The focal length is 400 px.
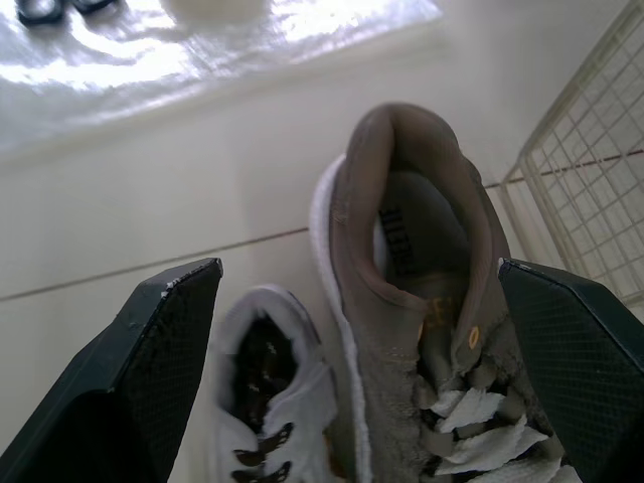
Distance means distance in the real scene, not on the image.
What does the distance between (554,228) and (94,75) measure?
0.31 meters

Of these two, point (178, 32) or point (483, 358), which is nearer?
point (483, 358)

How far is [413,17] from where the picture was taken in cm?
27.7

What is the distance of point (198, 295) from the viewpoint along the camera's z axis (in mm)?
82

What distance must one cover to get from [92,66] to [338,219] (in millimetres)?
221

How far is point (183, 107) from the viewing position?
10.01 inches

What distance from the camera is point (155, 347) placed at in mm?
65

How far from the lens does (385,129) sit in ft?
0.54

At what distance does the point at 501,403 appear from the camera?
0.14 meters

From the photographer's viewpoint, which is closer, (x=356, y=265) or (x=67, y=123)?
(x=356, y=265)

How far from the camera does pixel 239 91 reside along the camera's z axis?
25.7cm

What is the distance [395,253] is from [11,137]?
0.833 feet

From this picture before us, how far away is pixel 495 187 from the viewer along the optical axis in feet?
0.77

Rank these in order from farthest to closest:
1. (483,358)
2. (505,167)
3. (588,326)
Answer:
(505,167) > (483,358) > (588,326)

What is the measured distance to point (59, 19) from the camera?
28.4 cm

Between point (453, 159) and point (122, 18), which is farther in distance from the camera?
point (122, 18)

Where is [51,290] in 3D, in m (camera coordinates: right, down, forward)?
(-0.159, 0.030, 0.227)

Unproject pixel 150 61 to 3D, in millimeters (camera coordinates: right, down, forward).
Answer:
(-118, -119, 266)

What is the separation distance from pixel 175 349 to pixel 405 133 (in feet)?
0.43

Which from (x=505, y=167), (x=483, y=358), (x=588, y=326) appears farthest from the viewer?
(x=505, y=167)

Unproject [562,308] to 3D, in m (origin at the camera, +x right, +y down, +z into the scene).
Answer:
(0.045, 0.013, 0.075)

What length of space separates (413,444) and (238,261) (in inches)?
5.17
